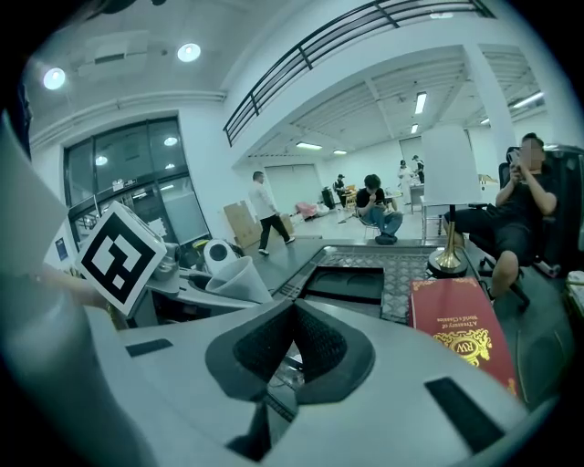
[request] Distance of the point at <246, 188> from the lens (m)?
[reply] Around 4.09 metres.
[request] Distance of the cup at pixel <238, 278> from the lens (m)?
[reply] Around 0.14 metres.
[request] Distance of the point at <284, 139> from the lens (m)?
[reply] Around 3.32 metres.
[request] Distance of the point at <322, 210> from the lens (m)?
[reply] Around 5.93 metres.
